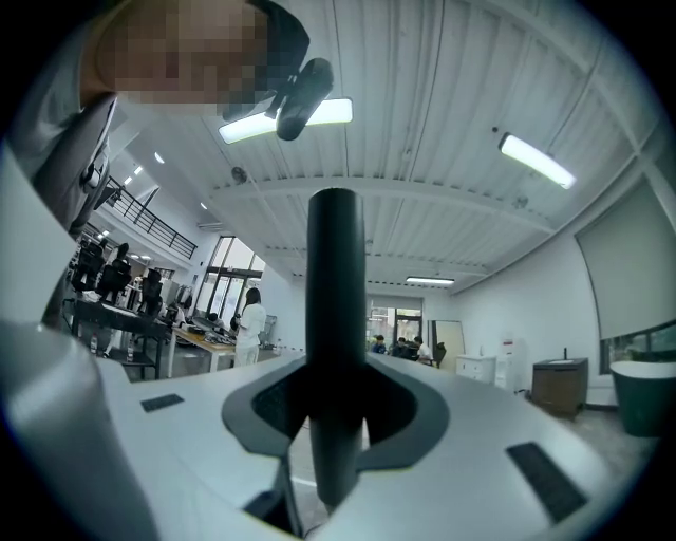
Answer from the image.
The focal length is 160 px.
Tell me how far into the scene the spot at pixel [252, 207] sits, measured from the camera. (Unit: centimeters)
239.6 cm

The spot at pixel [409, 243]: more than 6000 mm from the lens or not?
no

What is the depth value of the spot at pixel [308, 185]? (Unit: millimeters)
1734 mm

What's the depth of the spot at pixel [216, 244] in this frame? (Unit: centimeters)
670.4 cm

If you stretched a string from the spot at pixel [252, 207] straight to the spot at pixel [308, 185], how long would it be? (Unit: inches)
50.6 in

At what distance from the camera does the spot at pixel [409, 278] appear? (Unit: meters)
3.436 m

